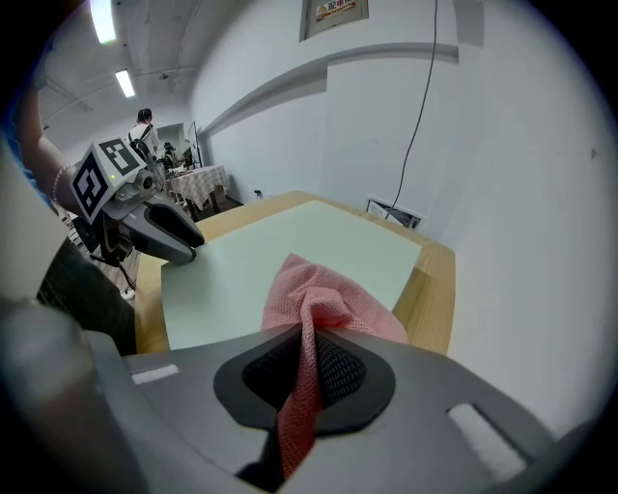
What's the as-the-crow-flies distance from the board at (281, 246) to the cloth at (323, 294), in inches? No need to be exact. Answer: 4
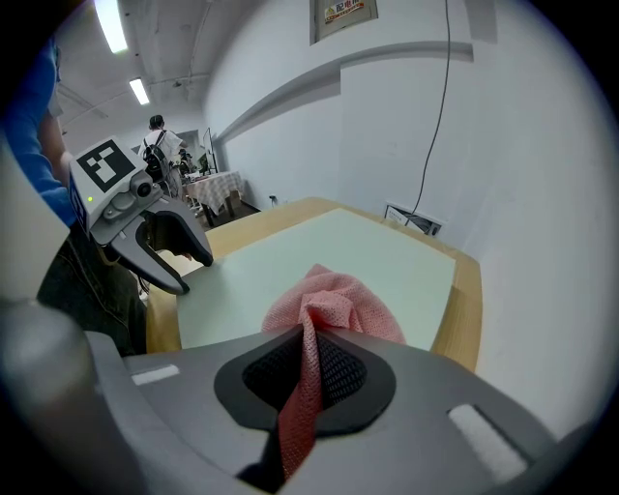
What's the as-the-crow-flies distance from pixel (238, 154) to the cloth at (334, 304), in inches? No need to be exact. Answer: 111
